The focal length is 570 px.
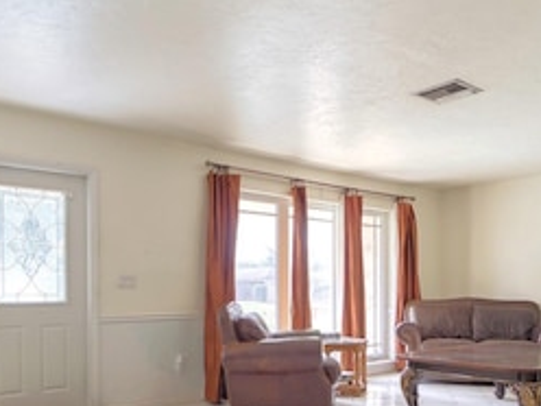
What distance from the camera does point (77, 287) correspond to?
166 inches

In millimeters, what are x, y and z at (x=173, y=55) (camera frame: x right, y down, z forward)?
(-534, -765, 3171)

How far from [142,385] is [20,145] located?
2036mm

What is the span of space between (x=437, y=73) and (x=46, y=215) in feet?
9.22

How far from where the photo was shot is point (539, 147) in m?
5.30

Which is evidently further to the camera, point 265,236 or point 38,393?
point 265,236

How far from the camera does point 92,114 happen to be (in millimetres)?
4117

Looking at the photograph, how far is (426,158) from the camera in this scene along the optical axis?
5.58 meters

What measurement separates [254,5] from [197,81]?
37.6 inches

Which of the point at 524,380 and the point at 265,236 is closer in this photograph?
the point at 524,380

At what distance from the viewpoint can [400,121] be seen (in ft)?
14.5

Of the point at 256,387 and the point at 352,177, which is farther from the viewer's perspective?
the point at 352,177

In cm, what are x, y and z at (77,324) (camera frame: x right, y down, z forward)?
(-148, 93, 416)

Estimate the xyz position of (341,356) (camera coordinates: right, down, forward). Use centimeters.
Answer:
(69, 154, 553)

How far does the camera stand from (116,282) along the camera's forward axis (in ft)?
14.2

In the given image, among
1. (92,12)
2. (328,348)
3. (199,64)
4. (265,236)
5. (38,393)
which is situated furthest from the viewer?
(265,236)

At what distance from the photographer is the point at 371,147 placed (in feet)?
16.9

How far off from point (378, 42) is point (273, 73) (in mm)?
642

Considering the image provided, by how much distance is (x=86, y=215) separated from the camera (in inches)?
169

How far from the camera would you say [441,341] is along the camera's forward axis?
18.0 ft

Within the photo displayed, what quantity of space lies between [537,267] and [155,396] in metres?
4.45

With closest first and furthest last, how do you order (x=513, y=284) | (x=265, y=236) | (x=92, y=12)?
(x=92, y=12) → (x=265, y=236) → (x=513, y=284)

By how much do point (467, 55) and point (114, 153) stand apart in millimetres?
2572
